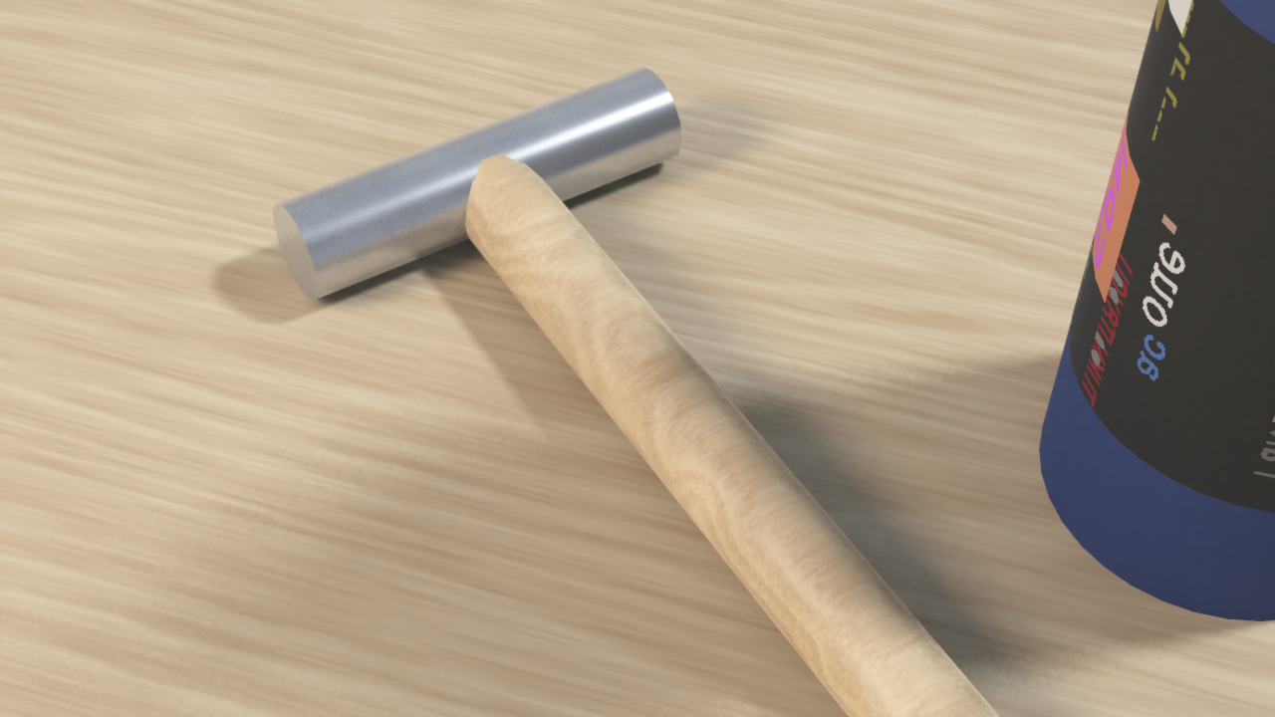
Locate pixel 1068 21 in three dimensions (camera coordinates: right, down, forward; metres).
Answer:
(0.132, -0.103, 0.608)

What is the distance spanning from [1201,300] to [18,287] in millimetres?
301

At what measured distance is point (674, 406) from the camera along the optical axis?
46.6 cm

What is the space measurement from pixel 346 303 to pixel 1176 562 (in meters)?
0.219

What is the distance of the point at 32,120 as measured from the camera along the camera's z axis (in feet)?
1.852

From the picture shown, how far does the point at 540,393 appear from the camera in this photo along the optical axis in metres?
0.500

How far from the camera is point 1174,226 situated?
397 millimetres

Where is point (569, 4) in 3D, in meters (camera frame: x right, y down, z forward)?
(-0.021, -0.108, 0.607)

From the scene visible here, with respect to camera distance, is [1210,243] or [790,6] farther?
[790,6]

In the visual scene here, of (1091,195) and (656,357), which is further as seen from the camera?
(1091,195)

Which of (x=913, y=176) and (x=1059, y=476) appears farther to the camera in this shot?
(x=913, y=176)

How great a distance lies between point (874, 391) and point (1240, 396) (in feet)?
0.376

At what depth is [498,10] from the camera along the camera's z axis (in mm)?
604

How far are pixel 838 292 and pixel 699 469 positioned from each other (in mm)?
92

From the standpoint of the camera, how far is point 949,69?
59.1cm

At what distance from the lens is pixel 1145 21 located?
609mm

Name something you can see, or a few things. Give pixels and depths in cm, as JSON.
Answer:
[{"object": "hammer", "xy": [633, 365], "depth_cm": 47.5}]

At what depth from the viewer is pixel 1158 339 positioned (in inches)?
16.36
